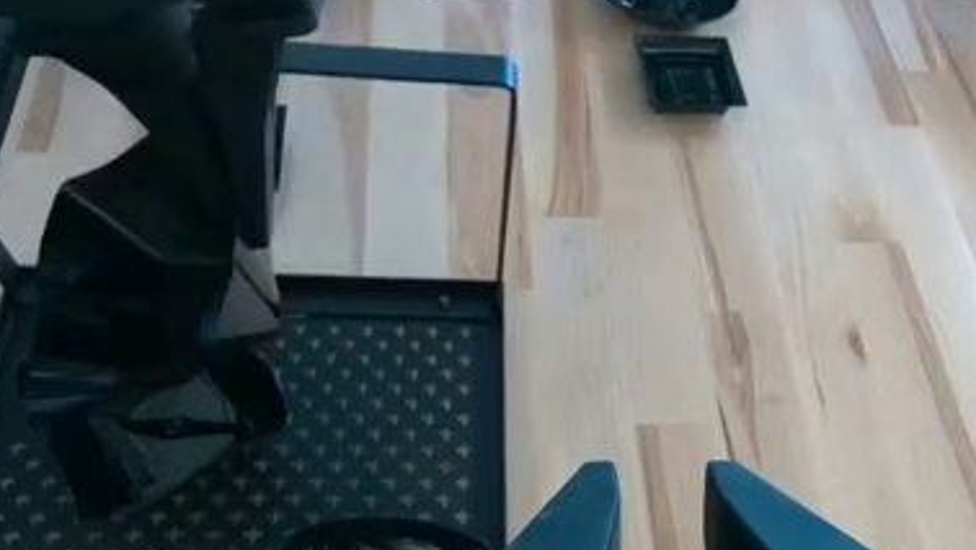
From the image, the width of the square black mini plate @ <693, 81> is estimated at 0.057 m.
